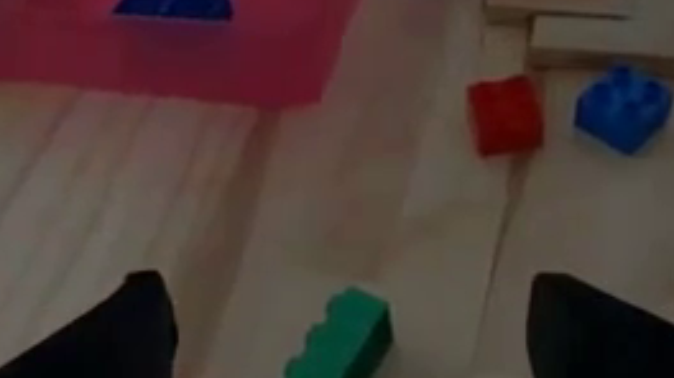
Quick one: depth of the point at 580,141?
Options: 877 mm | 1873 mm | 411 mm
411 mm
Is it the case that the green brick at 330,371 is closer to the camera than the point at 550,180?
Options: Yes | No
Yes
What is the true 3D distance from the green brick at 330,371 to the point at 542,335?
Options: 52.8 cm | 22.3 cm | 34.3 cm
22.3 cm
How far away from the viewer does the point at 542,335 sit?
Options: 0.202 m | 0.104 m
0.104 m
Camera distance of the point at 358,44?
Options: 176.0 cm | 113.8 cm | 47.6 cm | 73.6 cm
47.6 cm
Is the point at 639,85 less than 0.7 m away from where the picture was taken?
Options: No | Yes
Yes
